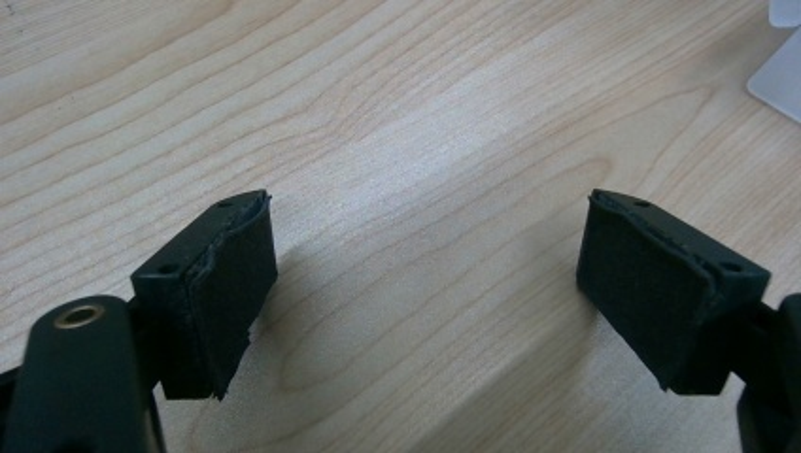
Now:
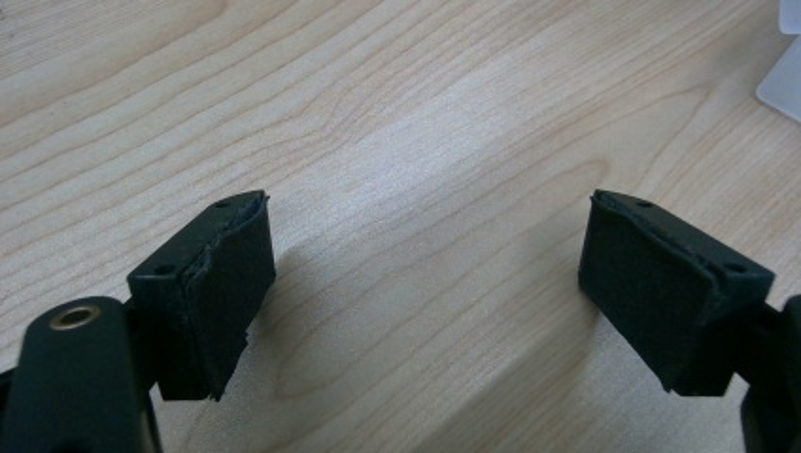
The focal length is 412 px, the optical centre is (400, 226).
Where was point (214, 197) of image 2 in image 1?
[220, 191]
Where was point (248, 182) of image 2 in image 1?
[254, 176]
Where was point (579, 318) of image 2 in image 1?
[579, 315]
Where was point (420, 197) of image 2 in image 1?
[424, 193]
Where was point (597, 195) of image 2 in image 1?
[595, 195]
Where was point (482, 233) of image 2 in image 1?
[485, 229]
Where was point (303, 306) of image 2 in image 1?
[307, 300]
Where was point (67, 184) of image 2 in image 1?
[74, 177]
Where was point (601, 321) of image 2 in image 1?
[601, 319]
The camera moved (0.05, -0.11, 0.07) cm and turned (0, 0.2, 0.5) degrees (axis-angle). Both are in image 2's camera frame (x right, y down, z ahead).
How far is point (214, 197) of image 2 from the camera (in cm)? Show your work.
Same point in image 1: (220, 191)
Lens distortion: small
Corrected for the turn = (220, 191) rotated by (0, -0.2, -0.5) degrees = (218, 193)
Shift in x = 218 - 214 = 4 px, too small to triangulate
Estimated depth ~ 11.1 cm
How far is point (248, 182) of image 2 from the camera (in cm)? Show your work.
Same point in image 1: (254, 176)
Lens distortion: small
Corrected for the turn = (254, 176) rotated by (0, -0.2, -0.5) degrees = (252, 177)
Shift in y = 177 - 182 = -5 px, too small to triangulate
Estimated depth ~ 11.3 cm
